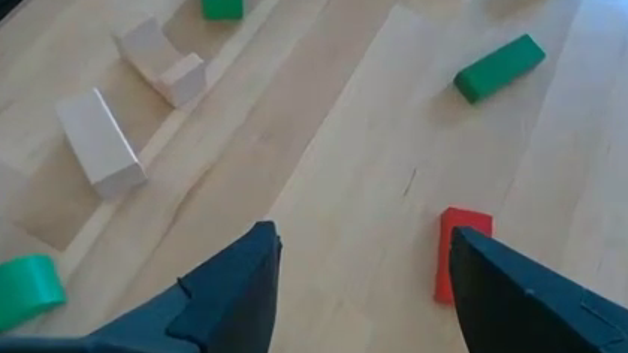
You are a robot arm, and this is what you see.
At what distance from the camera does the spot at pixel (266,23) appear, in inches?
14.9 inches
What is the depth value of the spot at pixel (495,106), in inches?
14.6 inches
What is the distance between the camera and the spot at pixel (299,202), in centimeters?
32.3 centimeters
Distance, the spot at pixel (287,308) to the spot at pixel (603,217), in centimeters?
23.5 centimeters
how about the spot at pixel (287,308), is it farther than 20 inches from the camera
no
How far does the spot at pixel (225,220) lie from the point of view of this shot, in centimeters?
31.3 centimeters
